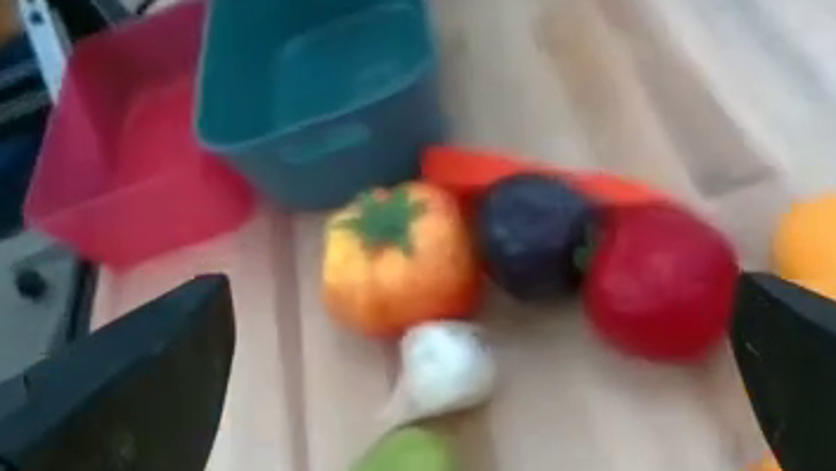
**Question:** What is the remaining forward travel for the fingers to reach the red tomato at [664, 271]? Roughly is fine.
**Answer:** 18 cm

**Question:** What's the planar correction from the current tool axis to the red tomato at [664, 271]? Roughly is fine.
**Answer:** 9 cm right, 9 cm down

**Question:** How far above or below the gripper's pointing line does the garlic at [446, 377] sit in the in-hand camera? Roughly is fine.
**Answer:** 14 cm down

